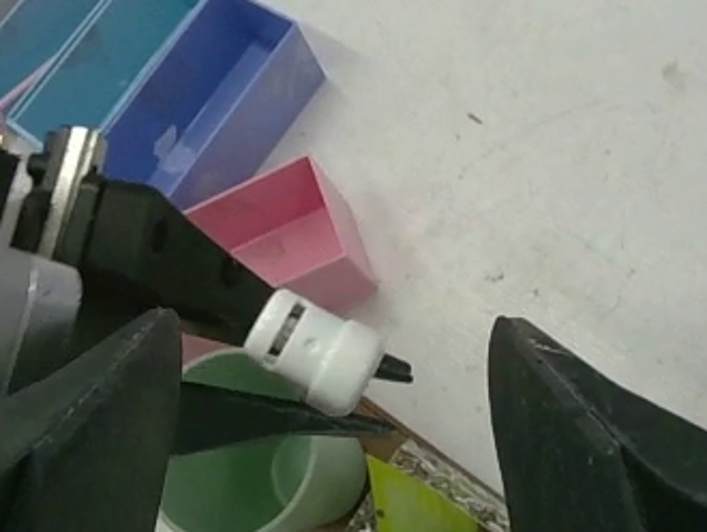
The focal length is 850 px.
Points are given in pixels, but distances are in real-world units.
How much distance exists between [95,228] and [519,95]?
16.92 inches

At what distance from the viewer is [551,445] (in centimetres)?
10.3

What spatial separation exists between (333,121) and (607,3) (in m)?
0.205

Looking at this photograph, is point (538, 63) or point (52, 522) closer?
point (52, 522)

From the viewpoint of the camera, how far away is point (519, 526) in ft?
0.399

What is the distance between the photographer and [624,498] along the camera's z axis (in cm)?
7.7

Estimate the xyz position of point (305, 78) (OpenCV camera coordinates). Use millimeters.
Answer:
(-34, -133, 593)

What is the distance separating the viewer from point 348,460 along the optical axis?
0.428 m

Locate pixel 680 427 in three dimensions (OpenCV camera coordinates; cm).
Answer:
(3.6, 1.8, 9.3)

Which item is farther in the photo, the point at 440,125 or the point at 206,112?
the point at 206,112

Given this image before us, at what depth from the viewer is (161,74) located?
22.65 inches

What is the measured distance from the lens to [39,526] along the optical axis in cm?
8.0

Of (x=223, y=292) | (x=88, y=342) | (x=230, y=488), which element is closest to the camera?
(x=88, y=342)

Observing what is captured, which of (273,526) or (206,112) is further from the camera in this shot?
(206,112)

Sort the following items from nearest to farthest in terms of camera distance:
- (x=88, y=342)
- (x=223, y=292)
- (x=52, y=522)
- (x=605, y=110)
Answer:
(x=52, y=522) → (x=88, y=342) → (x=223, y=292) → (x=605, y=110)

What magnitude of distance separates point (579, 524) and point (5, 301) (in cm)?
9.0

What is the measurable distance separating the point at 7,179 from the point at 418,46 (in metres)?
0.495

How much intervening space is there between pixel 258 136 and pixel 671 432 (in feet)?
1.680

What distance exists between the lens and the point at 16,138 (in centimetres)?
64.8

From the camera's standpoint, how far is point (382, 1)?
620mm

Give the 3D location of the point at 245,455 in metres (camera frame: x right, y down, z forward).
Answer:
(-0.062, 0.107, 0.486)

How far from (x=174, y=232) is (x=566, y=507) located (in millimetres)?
124

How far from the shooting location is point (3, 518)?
0.072 m
